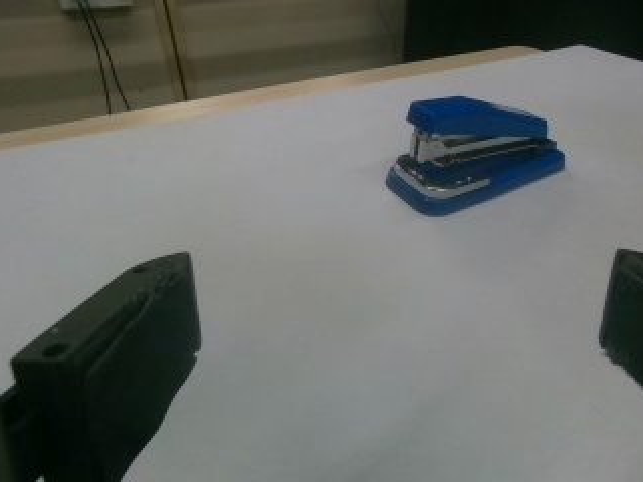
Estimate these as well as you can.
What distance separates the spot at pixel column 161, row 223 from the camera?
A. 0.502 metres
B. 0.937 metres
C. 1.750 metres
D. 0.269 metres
D.
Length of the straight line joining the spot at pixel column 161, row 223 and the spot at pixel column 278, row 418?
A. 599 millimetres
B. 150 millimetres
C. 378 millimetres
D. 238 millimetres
B.
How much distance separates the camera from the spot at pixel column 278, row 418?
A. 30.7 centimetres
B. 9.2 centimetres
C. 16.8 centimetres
C.
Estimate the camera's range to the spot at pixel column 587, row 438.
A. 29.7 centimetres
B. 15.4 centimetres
B.
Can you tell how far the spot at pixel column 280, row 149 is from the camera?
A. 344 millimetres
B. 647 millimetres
A.
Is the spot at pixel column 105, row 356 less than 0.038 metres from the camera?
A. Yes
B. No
B.
